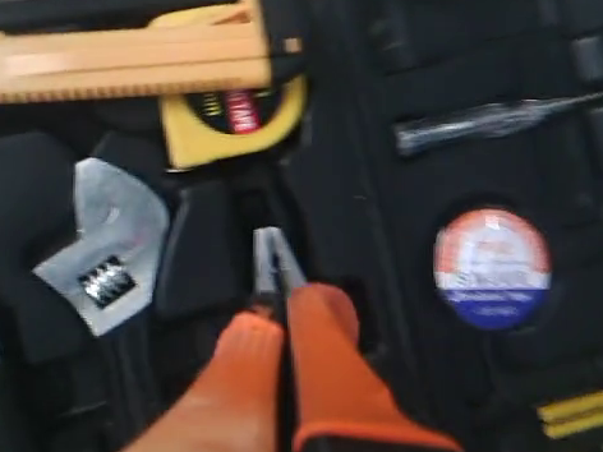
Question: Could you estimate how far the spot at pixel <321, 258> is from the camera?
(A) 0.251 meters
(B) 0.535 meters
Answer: (A)

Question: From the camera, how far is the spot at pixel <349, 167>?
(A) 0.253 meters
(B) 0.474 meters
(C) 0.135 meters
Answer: (A)

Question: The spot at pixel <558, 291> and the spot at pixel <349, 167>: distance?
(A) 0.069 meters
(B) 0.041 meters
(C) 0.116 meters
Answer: (C)

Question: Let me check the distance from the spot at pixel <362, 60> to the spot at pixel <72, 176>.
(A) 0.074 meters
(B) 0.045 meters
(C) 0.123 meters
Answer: (C)

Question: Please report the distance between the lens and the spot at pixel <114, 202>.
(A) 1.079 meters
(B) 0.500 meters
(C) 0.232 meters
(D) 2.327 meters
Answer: (C)

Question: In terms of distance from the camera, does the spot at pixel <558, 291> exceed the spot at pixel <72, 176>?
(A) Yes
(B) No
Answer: (A)

